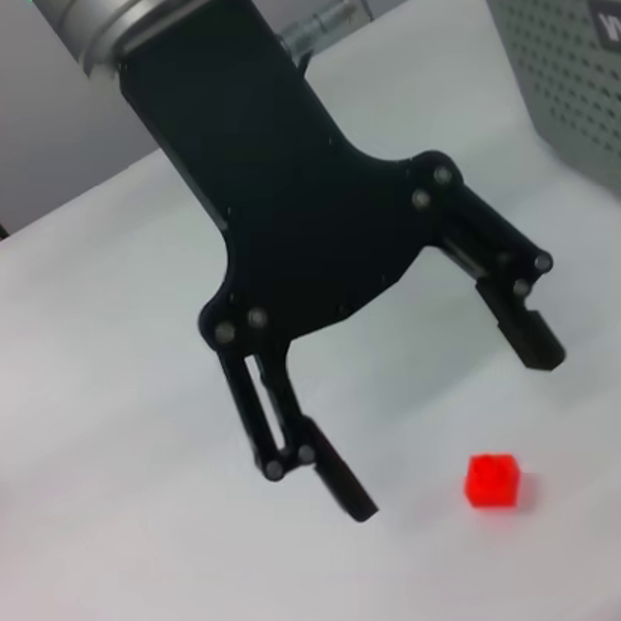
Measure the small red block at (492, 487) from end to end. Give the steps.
True size: about 1.9 cm
Opposite edges: (492, 454), (492, 508)
Apparent size = 508 - 454 = 54 px
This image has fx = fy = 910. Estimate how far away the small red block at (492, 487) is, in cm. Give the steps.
Distance = focal length * true size / apparent size = 910 * 1.9 / 54 = 32.0 cm
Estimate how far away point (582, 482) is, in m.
0.310
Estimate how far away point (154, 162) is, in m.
0.704
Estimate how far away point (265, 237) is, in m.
0.254
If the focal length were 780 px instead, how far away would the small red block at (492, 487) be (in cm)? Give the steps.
Distance = focal length * true size / apparent size = 780 * 1.9 / 54 = 27.4 cm
